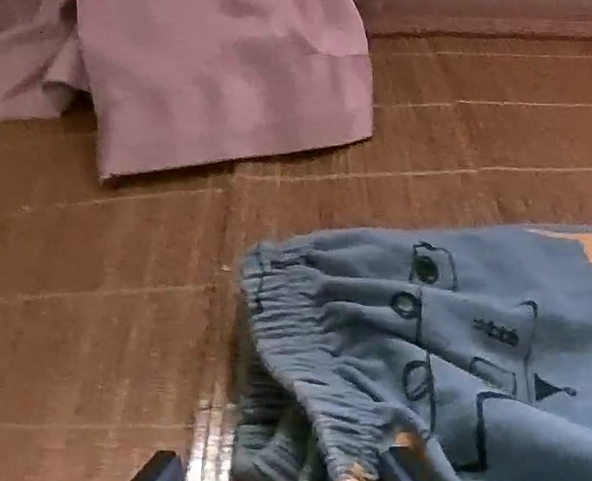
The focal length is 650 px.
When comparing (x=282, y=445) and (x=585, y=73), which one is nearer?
(x=282, y=445)

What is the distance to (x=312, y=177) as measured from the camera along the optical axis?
0.273 m

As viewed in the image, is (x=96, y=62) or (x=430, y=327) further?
(x=96, y=62)

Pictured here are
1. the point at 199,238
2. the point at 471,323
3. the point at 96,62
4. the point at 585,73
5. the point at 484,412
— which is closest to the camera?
the point at 484,412

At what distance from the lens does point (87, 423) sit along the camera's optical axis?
0.181 m

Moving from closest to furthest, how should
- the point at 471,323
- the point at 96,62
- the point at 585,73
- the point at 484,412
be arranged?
the point at 484,412 → the point at 471,323 → the point at 96,62 → the point at 585,73

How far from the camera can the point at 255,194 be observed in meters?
0.265

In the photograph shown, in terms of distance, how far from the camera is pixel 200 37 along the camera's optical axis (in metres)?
0.282

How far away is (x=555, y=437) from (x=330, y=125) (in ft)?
0.589

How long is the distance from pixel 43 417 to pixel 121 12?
0.712ft

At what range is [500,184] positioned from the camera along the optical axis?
0.868ft

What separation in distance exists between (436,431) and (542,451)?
0.026 metres

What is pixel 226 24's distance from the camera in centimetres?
28.6

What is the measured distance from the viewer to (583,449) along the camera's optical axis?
0.445 feet

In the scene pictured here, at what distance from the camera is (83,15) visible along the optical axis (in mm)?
320

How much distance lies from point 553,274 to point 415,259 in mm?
45

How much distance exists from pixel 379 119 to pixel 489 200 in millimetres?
79

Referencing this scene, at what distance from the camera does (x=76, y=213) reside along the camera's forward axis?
0.264 m

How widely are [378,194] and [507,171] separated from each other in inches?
2.40

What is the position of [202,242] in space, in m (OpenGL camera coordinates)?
(-0.035, -0.001, -0.244)

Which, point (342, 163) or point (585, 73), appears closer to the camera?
point (342, 163)

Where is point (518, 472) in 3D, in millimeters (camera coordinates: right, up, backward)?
(54, -55, -142)

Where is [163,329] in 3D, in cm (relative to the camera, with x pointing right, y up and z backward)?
(-4.4, -2.9, -21.0)
